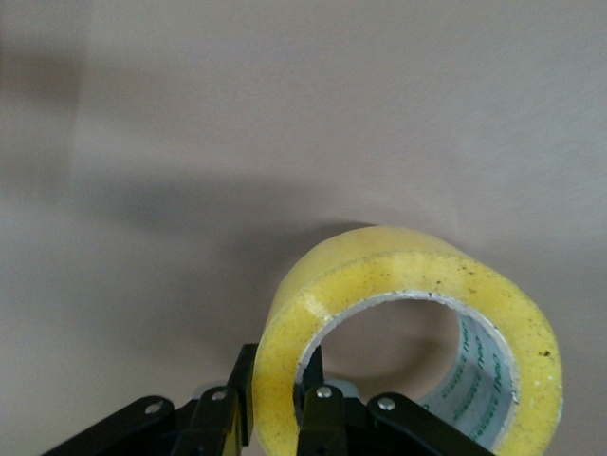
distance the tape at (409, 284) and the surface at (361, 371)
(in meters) 0.085 m
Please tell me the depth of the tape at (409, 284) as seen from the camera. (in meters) 0.122 m
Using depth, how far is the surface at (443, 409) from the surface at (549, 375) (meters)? 0.057 m
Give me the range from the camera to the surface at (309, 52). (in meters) 0.171 m
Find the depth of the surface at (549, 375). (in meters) 0.124 m
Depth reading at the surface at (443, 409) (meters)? 0.166 m
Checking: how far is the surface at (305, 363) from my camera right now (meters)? 0.128 m
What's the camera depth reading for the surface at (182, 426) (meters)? 0.109 m
